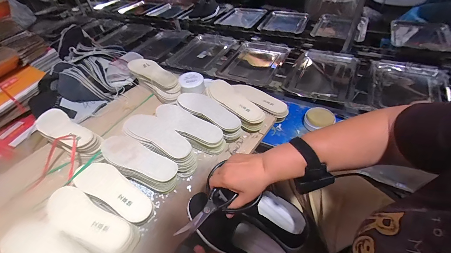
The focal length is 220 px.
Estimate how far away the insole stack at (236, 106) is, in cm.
78.7
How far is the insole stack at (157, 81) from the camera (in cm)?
87.1
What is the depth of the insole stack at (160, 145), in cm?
67.4
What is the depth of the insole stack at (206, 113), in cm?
75.9
